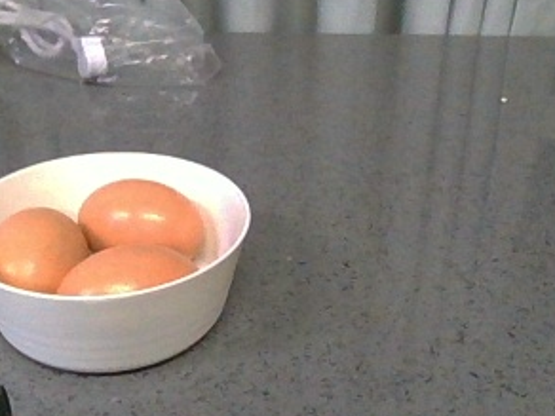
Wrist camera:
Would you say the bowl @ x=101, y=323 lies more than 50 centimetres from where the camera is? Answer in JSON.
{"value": false}
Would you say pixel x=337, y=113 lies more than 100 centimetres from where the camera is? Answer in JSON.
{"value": false}
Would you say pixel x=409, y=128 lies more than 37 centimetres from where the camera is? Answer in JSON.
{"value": true}
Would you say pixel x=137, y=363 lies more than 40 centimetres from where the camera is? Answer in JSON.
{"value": false}
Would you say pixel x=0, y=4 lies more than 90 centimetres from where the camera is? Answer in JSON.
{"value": false}
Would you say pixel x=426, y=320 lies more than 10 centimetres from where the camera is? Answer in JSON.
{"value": true}
